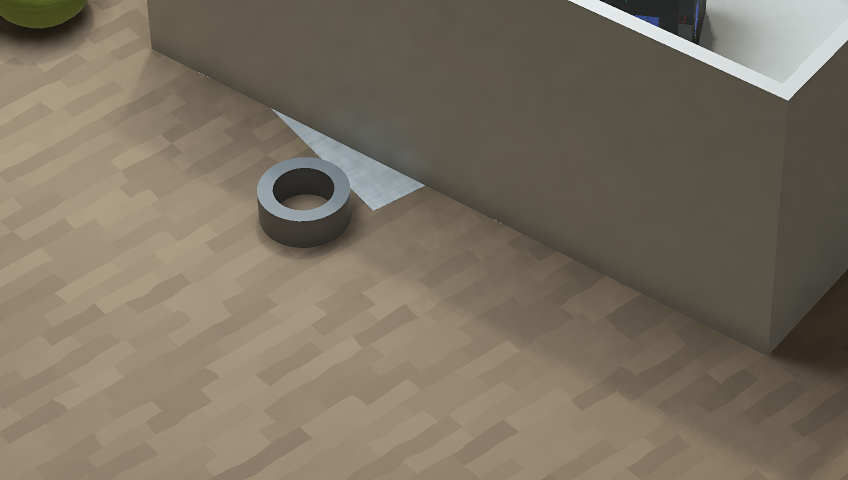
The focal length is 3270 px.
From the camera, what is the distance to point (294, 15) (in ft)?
5.57

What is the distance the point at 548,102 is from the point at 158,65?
273 millimetres

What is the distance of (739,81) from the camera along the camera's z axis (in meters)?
1.51

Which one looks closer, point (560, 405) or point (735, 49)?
point (560, 405)

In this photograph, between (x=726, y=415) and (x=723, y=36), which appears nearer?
(x=726, y=415)

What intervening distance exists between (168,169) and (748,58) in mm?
322

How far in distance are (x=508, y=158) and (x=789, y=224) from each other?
16.2cm

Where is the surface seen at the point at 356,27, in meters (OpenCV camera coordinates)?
(-0.035, -0.109, 1.671)

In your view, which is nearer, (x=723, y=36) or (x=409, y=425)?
(x=409, y=425)

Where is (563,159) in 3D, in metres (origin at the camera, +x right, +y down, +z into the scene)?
(0.070, -0.040, 1.630)

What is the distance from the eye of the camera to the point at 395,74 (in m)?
1.67

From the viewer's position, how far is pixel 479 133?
1660 millimetres

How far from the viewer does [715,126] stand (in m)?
1.54

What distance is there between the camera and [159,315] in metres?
1.65

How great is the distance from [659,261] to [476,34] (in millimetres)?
146

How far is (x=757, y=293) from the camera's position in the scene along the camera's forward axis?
5.241ft

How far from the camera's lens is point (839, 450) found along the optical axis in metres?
1.58

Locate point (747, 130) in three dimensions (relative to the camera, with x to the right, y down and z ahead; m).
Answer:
(0.152, -0.051, 1.532)

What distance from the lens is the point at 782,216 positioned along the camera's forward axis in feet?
5.11

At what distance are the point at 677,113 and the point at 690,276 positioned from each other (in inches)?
4.06

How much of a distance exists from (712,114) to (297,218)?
244mm
